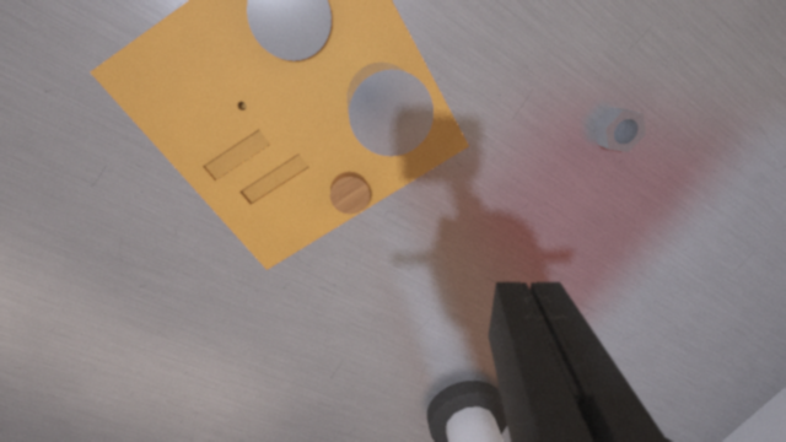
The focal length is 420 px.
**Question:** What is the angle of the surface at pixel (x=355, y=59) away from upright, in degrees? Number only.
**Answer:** 90

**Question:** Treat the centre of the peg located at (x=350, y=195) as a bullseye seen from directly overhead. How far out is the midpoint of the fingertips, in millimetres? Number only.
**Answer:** 67

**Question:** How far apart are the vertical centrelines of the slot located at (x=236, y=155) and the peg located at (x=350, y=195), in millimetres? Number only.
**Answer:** 90

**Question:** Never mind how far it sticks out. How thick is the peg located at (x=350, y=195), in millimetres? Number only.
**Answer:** 31

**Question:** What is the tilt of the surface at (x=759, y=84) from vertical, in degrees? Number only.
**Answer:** 90

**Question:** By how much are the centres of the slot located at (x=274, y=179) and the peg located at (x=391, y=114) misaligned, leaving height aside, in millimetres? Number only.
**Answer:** 104

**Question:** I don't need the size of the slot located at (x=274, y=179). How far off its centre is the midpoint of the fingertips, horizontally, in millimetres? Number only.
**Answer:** 107

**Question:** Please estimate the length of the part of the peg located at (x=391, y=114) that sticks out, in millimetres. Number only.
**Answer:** 67

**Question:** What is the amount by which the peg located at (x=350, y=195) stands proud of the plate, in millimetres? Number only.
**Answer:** 14

